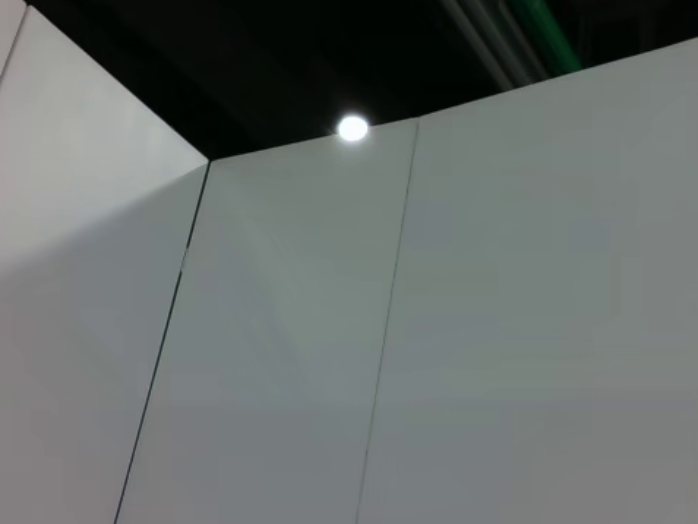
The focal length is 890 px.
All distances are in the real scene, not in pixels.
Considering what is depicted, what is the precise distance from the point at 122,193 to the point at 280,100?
8.158ft

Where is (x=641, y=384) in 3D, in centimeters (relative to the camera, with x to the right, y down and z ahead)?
(29.9, 12.6, 93.3)

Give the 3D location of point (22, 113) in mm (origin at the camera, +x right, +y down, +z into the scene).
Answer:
(-436, -199, 1188)

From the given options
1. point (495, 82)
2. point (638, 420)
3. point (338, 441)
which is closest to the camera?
point (638, 420)

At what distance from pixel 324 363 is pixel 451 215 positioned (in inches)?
10.11

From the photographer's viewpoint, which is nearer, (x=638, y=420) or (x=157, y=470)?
(x=638, y=420)

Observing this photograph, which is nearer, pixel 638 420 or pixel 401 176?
pixel 638 420

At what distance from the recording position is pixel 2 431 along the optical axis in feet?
3.608

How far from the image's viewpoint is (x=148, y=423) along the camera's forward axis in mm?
1294

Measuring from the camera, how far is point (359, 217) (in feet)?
4.157

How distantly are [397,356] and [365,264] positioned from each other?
0.158 metres

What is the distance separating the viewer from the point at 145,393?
1317 mm

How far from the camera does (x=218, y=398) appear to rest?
1.251 m

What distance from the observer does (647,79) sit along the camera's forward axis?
3.635 feet

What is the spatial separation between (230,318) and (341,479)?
339mm

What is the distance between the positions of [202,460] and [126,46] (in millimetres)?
2711

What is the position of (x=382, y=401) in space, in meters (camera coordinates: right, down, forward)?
(0.042, 0.174, 1.102)

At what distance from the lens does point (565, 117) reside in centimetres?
114.9

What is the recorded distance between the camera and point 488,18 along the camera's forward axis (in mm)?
2908

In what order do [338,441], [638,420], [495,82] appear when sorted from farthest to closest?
[495,82]
[338,441]
[638,420]

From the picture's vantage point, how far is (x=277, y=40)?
3.488 m

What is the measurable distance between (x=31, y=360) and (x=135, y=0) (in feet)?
8.271

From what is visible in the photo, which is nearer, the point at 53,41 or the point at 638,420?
the point at 638,420
